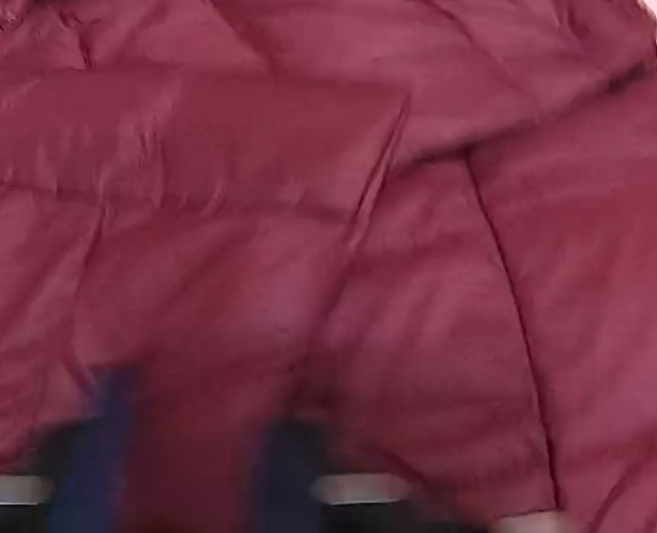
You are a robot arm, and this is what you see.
Depth comparison of the maroon puffer jacket at [182, 179] and the point at [157, 377]: the farther is the maroon puffer jacket at [182, 179].
Measured from the camera, the point at [450, 466] is 11.3 cm away.
Between the point at [127, 10] and the point at [226, 141], the object deeper in the scene is the point at [127, 10].
The distance from the maroon puffer jacket at [182, 179] to the point at [450, 466] is 9.5 cm.
Of the point at [394, 256] and the point at [104, 14], the one sitting further away is the point at [104, 14].
